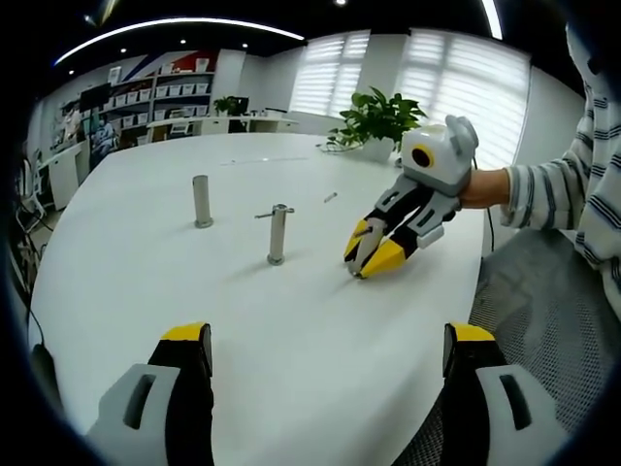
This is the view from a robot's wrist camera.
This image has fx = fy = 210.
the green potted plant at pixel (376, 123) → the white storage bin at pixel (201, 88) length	487 cm
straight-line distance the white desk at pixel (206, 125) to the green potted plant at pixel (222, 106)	62 cm
